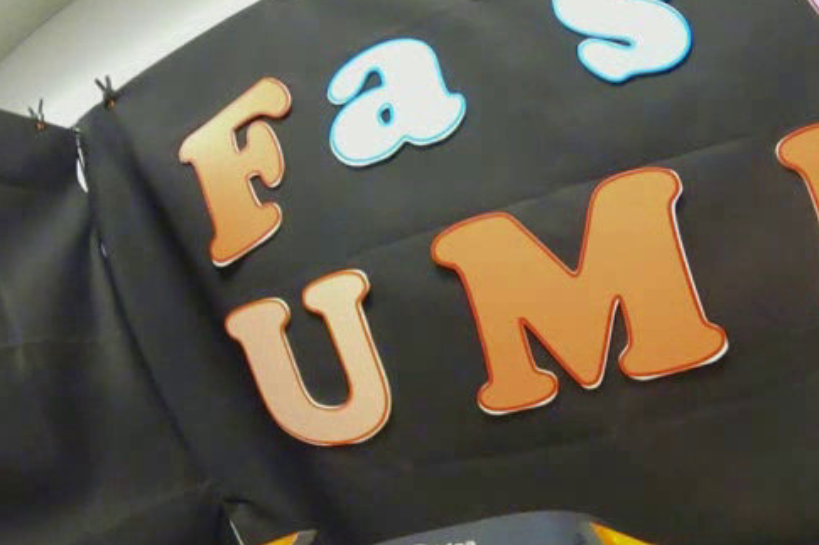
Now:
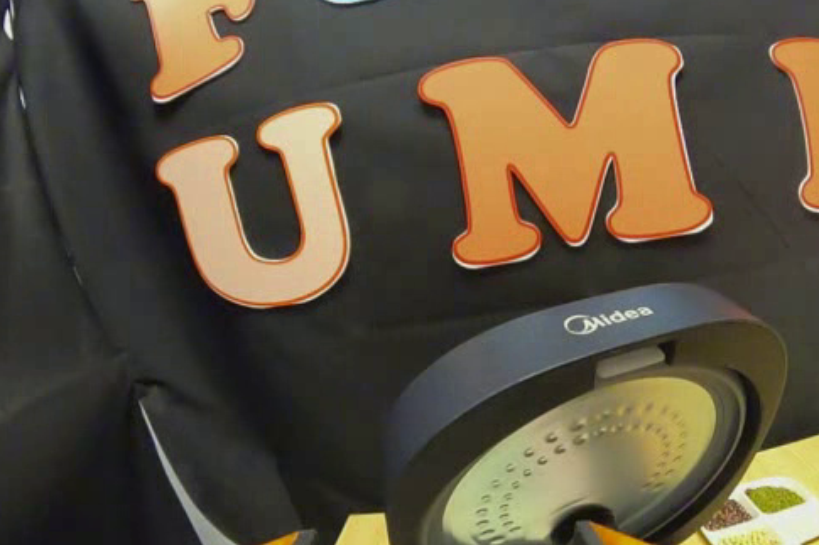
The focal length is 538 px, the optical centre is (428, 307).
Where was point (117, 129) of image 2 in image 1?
[189, 281]
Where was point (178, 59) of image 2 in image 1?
[228, 225]
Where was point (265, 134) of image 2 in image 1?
[308, 298]
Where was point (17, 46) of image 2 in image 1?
[92, 198]
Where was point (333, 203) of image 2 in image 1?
[372, 359]
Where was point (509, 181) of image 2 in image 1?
[522, 333]
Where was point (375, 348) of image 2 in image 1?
[423, 481]
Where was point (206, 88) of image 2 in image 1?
[256, 254]
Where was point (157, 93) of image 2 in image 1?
[216, 257]
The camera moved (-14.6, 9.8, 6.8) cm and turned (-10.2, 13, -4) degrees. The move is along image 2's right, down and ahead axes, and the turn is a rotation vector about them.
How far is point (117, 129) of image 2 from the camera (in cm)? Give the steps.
Match in image 1: (189, 281)
Lens distortion: too large to triangulate
Depth: about 82.1 cm
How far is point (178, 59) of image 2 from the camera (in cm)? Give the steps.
Match in image 1: (228, 225)
Lens distortion: too large to triangulate
Depth: about 76.4 cm
